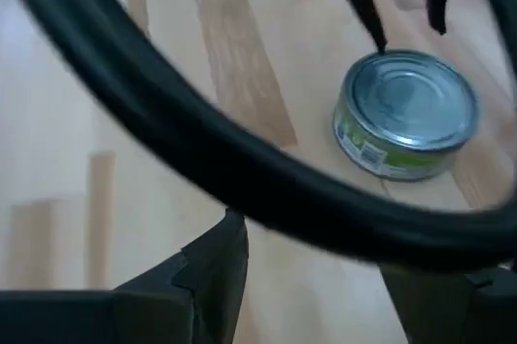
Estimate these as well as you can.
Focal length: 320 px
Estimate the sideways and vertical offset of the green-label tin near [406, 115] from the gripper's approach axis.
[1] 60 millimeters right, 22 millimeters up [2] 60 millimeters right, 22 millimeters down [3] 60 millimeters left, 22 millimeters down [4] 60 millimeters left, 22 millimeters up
1

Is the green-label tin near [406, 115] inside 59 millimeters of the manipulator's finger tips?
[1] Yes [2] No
2

